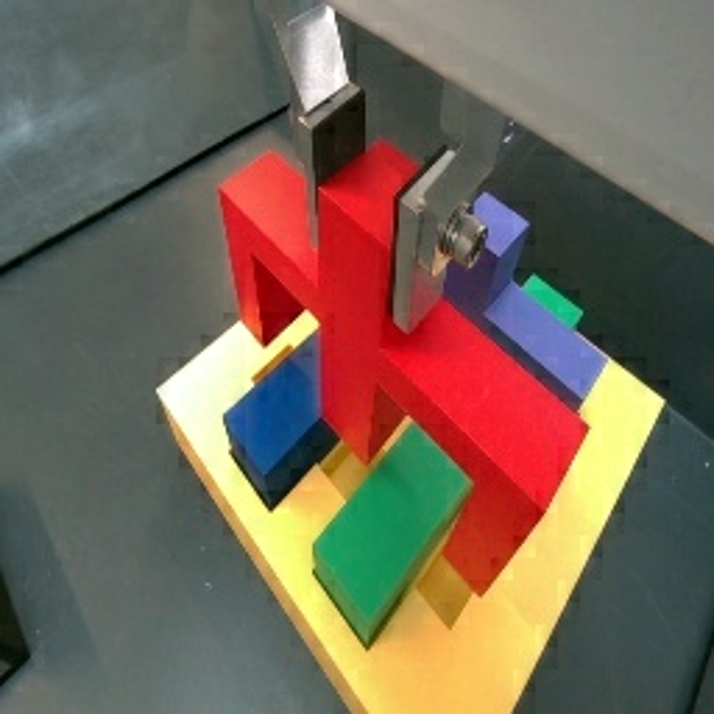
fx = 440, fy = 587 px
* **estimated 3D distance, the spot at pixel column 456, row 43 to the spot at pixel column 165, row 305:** 36 centimetres
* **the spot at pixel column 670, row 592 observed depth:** 27 centimetres
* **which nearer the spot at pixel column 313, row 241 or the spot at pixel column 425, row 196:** the spot at pixel column 425, row 196
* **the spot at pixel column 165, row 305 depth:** 38 centimetres
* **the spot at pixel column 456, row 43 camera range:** 7 centimetres
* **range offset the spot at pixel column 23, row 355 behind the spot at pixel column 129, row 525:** 6 centimetres
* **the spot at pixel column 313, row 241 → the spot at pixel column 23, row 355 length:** 32 centimetres
